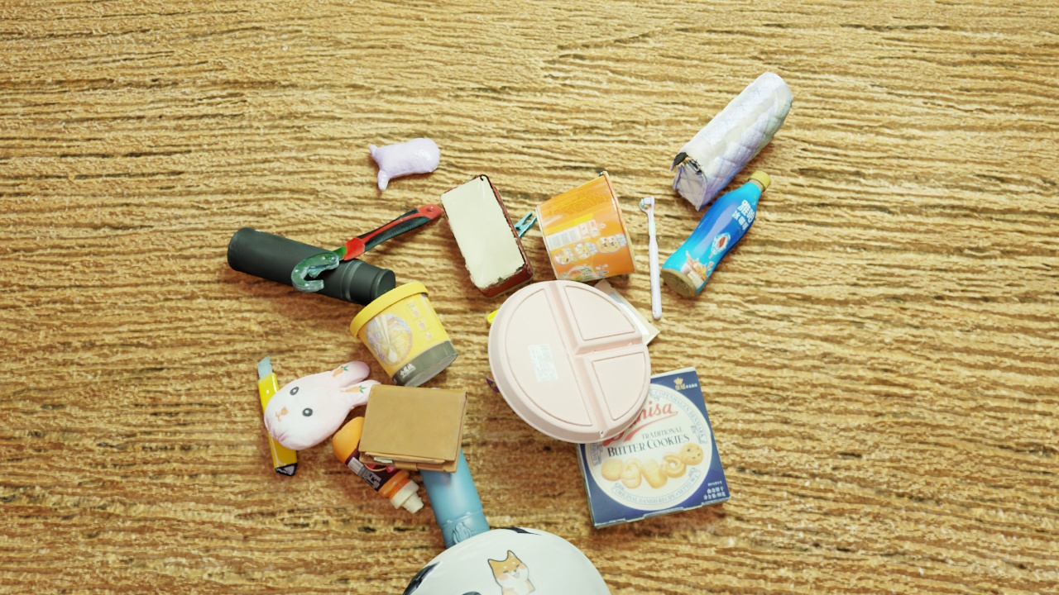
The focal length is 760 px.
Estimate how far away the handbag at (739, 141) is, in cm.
111.0
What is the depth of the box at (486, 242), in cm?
110.3
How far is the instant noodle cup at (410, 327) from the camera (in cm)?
104.7
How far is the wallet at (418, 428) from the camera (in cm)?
97.9
